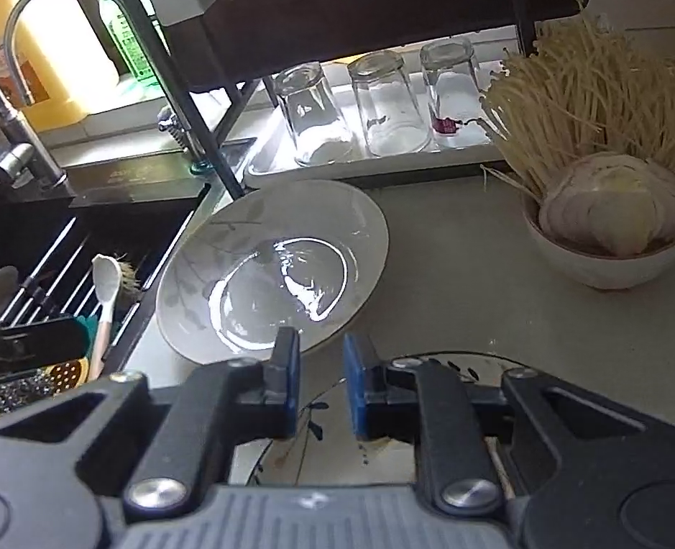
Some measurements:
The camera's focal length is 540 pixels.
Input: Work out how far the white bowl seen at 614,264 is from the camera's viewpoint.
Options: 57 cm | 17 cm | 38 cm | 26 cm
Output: 26 cm
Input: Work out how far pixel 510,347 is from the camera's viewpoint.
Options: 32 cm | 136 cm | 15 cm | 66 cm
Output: 32 cm
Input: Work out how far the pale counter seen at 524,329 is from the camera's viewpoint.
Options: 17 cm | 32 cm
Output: 32 cm
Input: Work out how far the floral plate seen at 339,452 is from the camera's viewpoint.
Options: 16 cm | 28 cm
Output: 28 cm
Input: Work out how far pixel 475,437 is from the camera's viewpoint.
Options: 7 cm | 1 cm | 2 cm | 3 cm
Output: 7 cm
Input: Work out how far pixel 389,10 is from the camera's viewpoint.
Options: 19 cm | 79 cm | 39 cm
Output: 39 cm
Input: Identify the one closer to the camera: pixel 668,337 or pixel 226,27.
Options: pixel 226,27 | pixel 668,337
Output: pixel 668,337
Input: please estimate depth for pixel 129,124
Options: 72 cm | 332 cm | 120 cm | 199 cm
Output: 72 cm
